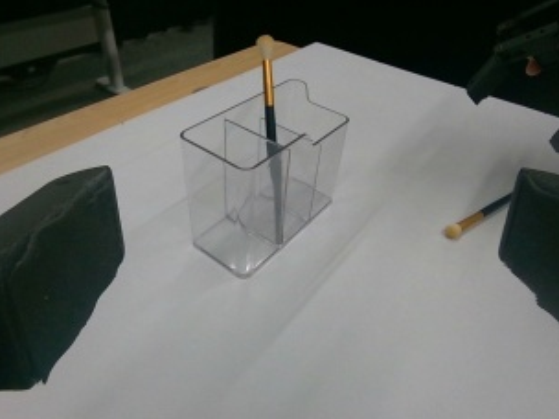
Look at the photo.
Q: Please check if the organizer's width goes beyond 9cm.
A: yes
Q: i need the depth for the makeup brush near x=453, y=230
Reply in plain English.
A: Along the camera's viewing axis, the makeup brush near x=453, y=230 is 35cm out.
